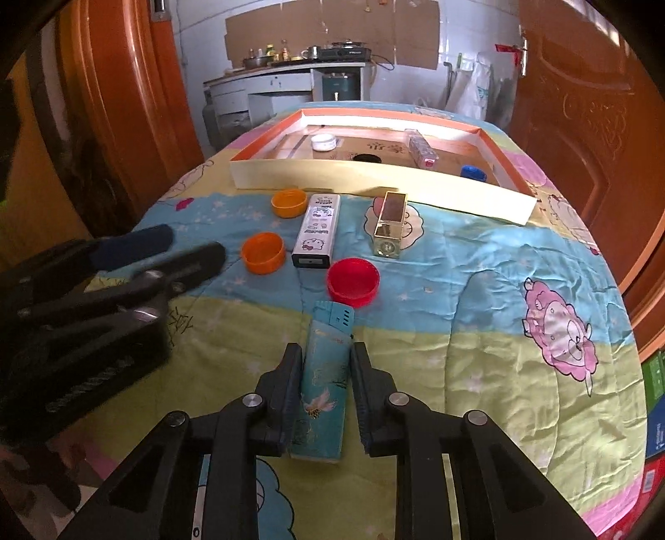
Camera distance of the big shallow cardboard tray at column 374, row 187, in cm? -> 21.1 centimeters
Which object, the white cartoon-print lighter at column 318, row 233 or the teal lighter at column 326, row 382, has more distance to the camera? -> the white cartoon-print lighter
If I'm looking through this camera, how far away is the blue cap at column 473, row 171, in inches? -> 8.9 inches
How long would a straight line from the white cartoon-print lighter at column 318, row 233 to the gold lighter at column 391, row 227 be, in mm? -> 50 millimeters
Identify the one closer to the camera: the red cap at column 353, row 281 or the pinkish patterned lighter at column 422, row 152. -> the red cap
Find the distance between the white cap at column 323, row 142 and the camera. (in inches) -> 10.6 inches
